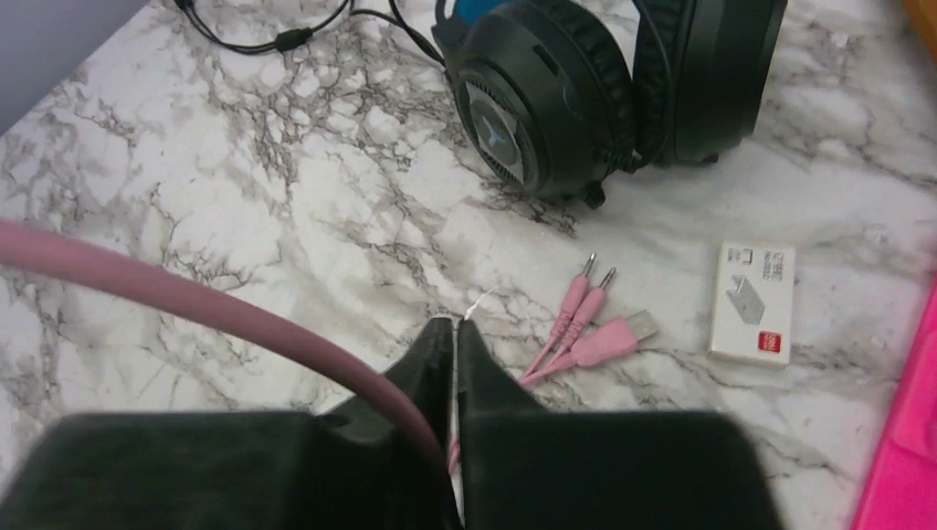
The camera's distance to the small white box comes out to 21.1 centimetres.
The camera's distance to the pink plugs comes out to 22.8 centimetres.
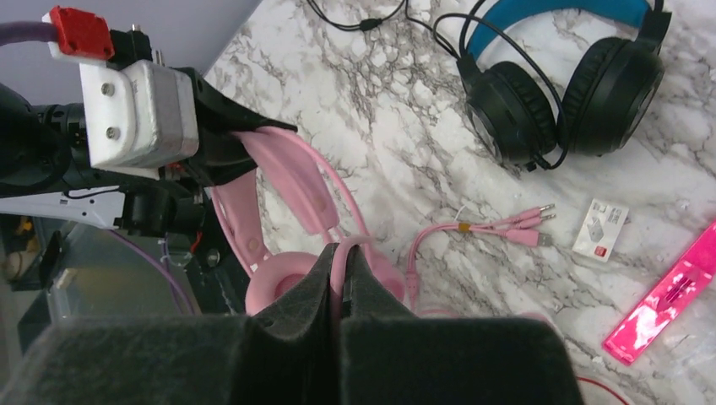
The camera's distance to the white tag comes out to 34.0 centimetres.
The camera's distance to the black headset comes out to 29.8 centimetres.
